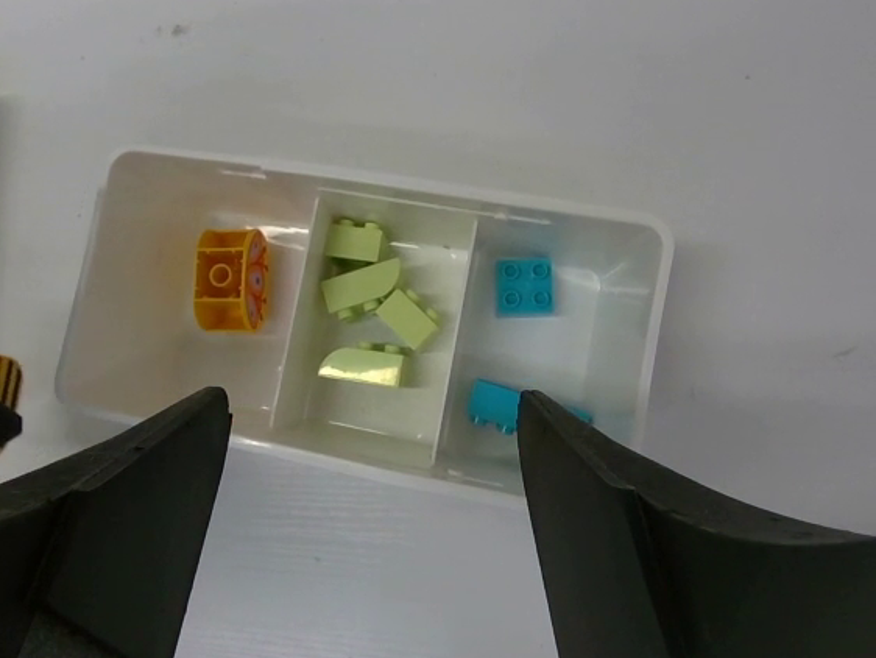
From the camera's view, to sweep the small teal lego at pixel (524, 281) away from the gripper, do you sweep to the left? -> no
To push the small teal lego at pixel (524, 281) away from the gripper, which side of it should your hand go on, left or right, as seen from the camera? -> left
